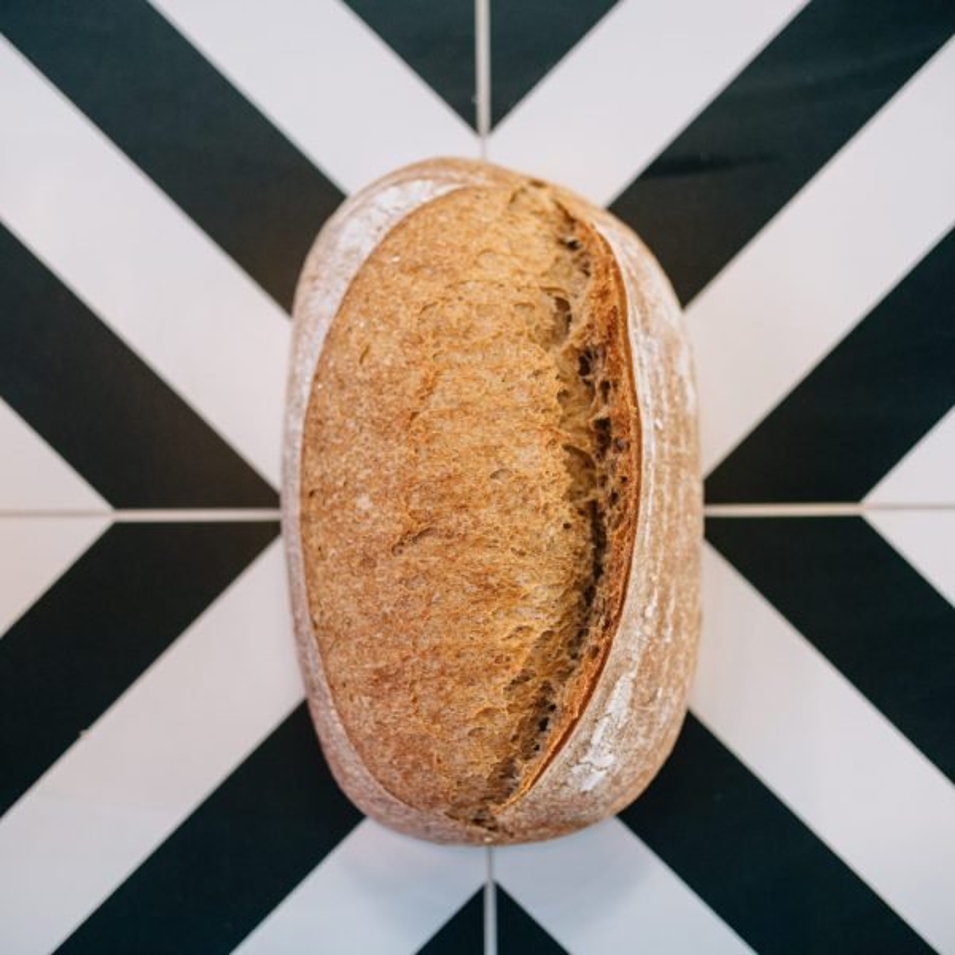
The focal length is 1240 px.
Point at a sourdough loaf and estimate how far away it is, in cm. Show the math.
Location: (489, 505)
Edge pixels: (470, 166), (508, 839)
Size in pixels = sqrt((508 - 470)^2 + (839 - 166)^2) = 674 px
Physical size: about 24.7 cm
Depth = focal length * physical size / size in pixels = 1240 * 24.7 / 674 = 45.4 cm
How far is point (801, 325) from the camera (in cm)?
55.2
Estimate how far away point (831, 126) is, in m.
0.553
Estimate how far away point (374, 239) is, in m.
0.469
